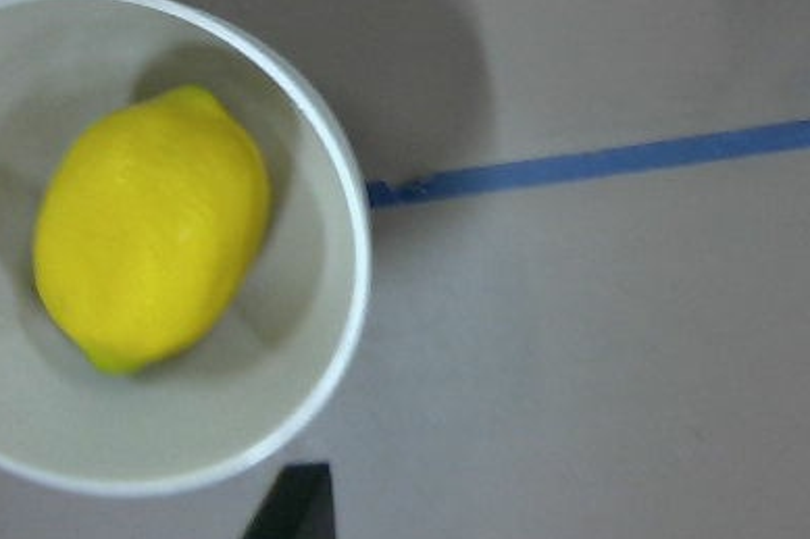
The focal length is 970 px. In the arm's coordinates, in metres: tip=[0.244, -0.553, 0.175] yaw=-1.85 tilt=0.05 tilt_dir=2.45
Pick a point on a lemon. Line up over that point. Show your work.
Lemon: pixel (155, 207)
Where the gripper would land: (594, 215)
Gap right in the picture: about -0.126 m
Gap up in the picture: about 0.021 m
Picture right, in the arm's axes = (cos(yaw), sin(yaw)) = (cos(-1.85), sin(-1.85)) = (-0.276, -0.961)
Picture up, in the arm's axes = (-sin(yaw), cos(yaw)) = (0.961, -0.276)
Move = gap right * picture right + gap up * picture up = -0.126 * (-0.276, -0.961) + 0.021 * (0.961, -0.276) = (0.055, 0.115) m
Target = tip + move = (0.244, -0.553) + (0.055, 0.115) = (0.299, -0.438) m
Length of the move = sqrt(0.055^2 + 0.115^2) = 0.127 m
Lined up before moving (within 0.02 m)? 0.127 >= 0.02, so no
